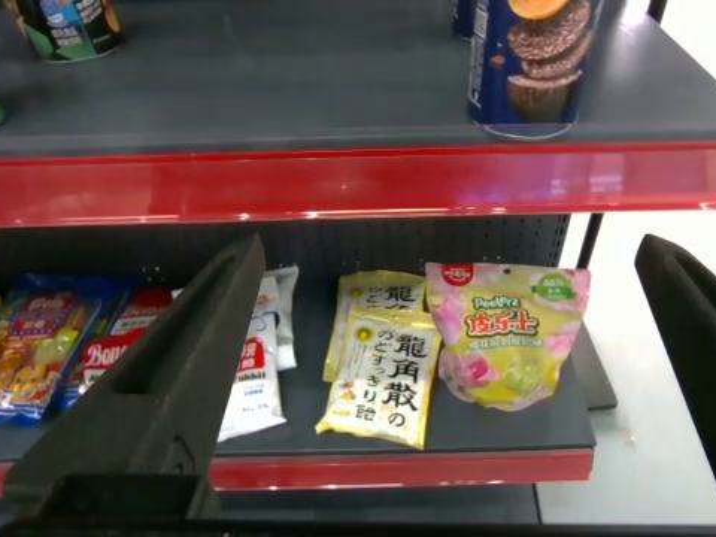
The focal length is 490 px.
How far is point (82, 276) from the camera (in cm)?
77.0
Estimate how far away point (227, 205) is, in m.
0.281
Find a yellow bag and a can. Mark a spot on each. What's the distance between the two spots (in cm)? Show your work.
Yellow bag: pixel (379, 393), depth ≈ 62.5 cm
Can: pixel (533, 39), depth ≈ 23.6 cm
Difference in the image plane ≈ 28.4 cm
Depth difference = 62.5 - 23.6 = 38.9 cm
Straight-line distance = √(difference in the image plane² + depth difference²) = √(28.4² + 38.9²) = 48.2 cm
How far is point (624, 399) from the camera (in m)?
1.238
